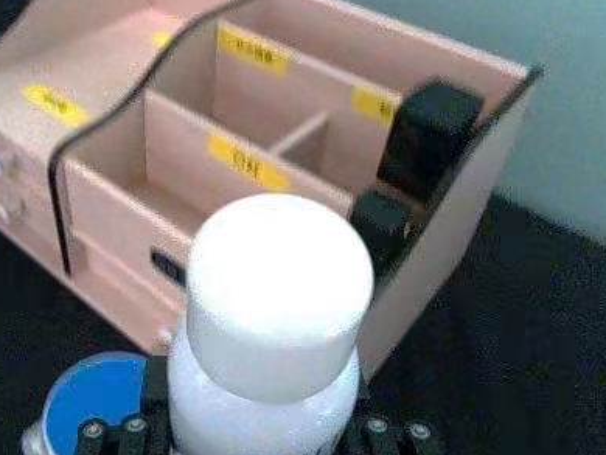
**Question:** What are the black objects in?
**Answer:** The black objects are in the right side of the wooden organizer.

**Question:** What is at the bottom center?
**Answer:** It is a white bottle with a rounded white cap.

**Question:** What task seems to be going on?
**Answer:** Putting items into an organizer

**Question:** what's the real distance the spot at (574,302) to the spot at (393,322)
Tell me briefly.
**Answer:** roughly 14.6 cm

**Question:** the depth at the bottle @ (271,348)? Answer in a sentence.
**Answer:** The depth is 10.2 cm.

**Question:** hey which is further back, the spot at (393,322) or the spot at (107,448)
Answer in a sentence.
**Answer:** The spot at (393,322) is farther.

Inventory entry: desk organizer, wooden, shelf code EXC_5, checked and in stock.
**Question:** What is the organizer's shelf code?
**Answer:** The organizer's shelf code is EXC_5.

